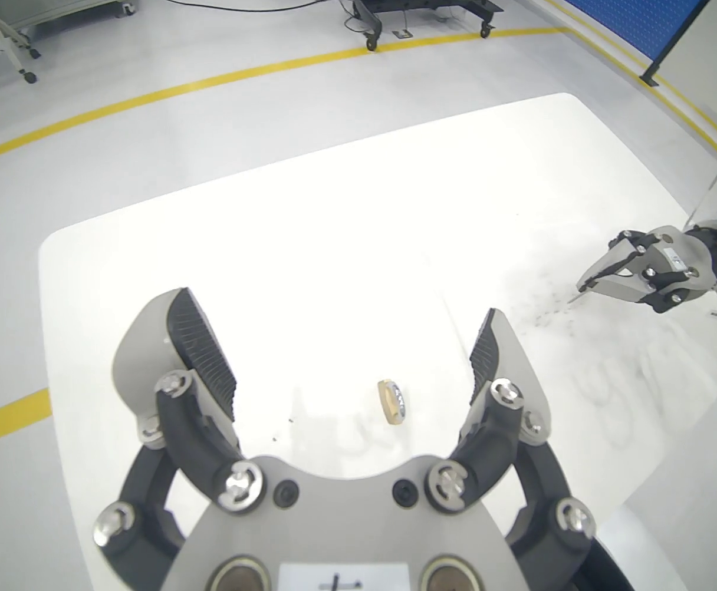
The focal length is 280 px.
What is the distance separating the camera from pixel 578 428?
31.7 cm

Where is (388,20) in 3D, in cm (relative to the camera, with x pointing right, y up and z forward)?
(22.9, 207.3, 203.6)

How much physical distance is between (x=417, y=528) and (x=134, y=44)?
2818mm

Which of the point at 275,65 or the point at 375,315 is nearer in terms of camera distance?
the point at 375,315

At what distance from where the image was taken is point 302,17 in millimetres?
1972

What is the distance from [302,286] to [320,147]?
1328mm

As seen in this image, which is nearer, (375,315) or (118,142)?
(375,315)

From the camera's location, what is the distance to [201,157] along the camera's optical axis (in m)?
1.355

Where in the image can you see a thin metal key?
[574, 297]

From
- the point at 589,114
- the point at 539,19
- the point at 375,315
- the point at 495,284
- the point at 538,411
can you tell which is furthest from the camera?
the point at 539,19

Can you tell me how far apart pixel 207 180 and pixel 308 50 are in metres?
1.237

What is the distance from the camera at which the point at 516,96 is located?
174.3 cm

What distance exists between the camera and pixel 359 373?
1.034 ft

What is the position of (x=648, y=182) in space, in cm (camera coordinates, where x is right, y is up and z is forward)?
(54.4, 21.1, 49.5)

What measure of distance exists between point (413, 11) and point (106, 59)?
224.4 centimetres

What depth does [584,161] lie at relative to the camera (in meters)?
0.493

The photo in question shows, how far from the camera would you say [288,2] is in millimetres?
2083

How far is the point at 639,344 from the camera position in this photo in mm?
366
